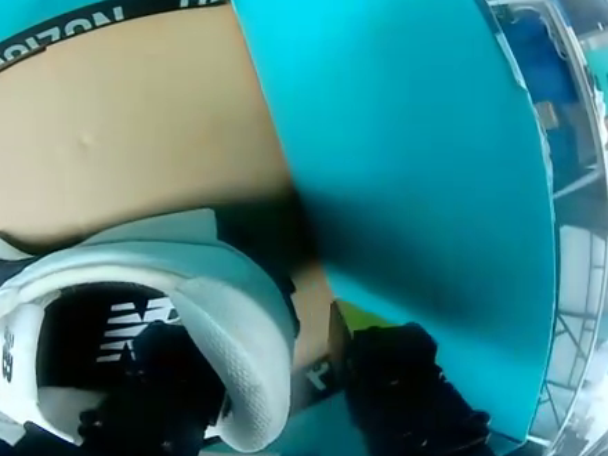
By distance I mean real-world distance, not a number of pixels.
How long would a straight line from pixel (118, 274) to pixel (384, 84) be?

That's roughly 10.1 centimeters.

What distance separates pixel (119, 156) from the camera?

Pixel (119, 156) sits about 14.2 centimeters away.

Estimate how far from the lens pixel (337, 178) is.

That's 13.5 centimeters.

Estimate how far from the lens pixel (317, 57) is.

Roughly 10.8 centimeters from the viewpoint.

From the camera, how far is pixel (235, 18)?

About 15.9 centimeters.

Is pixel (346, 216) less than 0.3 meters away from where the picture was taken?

Yes.

